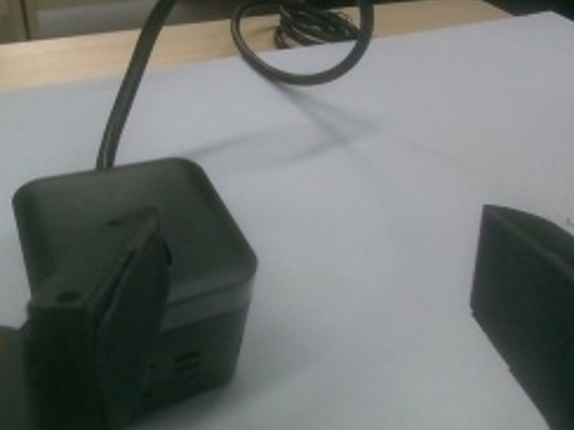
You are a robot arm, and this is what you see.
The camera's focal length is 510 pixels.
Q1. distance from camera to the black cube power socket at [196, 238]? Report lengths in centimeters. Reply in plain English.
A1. The black cube power socket at [196, 238] sits 14.7 centimeters from the camera.

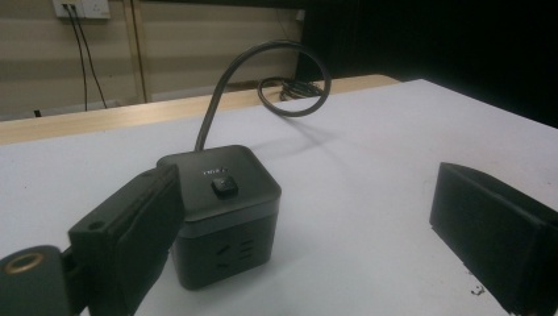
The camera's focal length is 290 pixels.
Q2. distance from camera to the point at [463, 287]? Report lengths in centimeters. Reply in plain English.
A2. The point at [463, 287] sits 18.8 centimeters from the camera.

